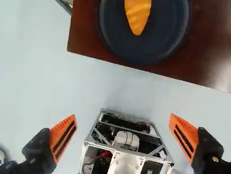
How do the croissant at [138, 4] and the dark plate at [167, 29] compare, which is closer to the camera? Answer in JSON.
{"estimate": "croissant"}

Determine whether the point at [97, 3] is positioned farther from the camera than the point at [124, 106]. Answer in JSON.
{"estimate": false}

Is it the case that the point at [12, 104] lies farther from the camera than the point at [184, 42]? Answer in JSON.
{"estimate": true}

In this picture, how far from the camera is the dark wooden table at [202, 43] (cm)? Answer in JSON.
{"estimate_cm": 34.6}

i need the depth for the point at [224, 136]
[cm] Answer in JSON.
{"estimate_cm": 112.5}

